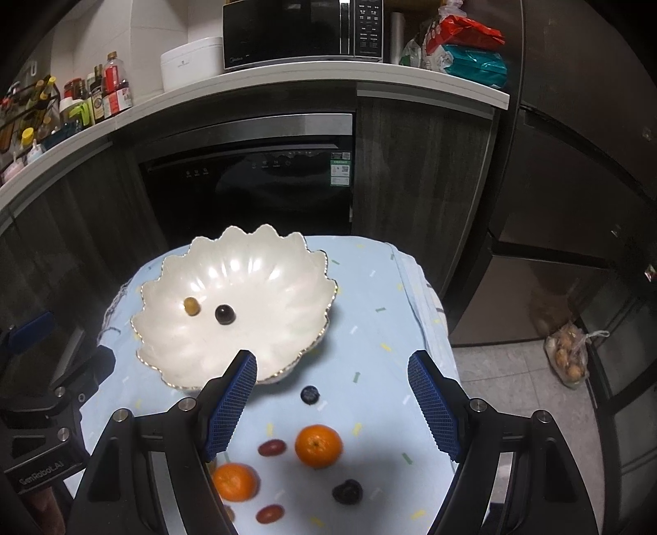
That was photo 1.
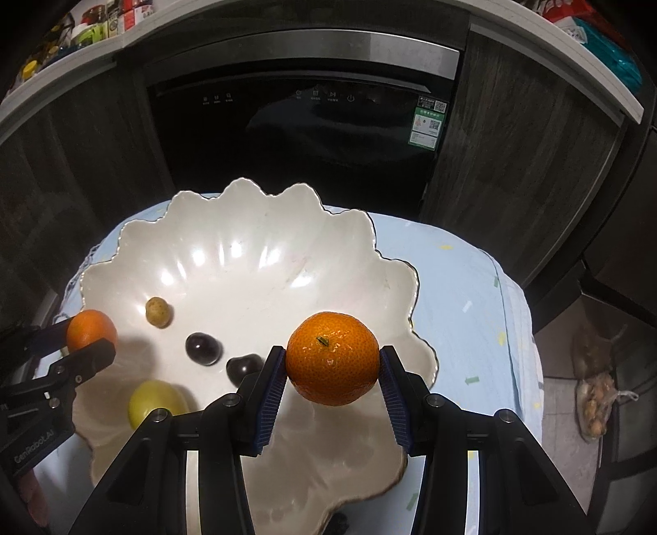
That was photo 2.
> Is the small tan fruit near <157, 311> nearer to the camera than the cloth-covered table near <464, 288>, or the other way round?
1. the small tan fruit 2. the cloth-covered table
1. the small tan fruit
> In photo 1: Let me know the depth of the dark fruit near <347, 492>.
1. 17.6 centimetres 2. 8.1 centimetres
1. 17.6 centimetres
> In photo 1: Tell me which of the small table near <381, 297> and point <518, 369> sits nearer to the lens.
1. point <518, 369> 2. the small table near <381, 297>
2. the small table near <381, 297>
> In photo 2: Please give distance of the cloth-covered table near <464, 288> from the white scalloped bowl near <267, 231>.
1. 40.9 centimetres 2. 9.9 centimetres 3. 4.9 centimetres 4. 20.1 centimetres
4. 20.1 centimetres
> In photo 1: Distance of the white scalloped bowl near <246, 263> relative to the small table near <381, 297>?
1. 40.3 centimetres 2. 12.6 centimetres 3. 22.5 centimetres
3. 22.5 centimetres
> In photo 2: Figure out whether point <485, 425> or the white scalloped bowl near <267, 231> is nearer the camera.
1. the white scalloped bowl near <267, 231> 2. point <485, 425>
2. point <485, 425>
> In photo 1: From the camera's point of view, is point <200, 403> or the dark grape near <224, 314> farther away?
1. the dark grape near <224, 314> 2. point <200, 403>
1. the dark grape near <224, 314>
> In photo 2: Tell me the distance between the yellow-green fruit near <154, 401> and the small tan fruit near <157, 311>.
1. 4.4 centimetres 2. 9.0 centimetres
2. 9.0 centimetres
